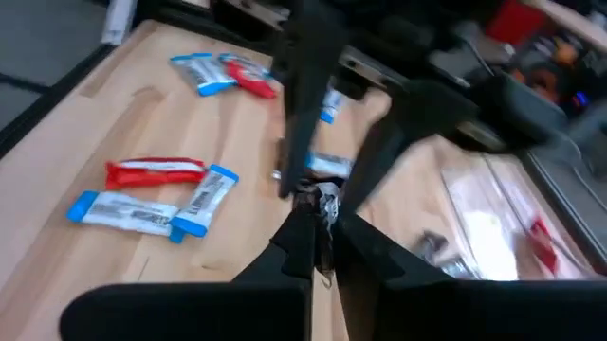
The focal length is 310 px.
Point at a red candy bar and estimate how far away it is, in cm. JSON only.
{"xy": [146, 170], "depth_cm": 29.9}
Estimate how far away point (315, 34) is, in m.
0.131
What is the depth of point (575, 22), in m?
2.605
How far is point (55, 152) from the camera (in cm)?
30.0
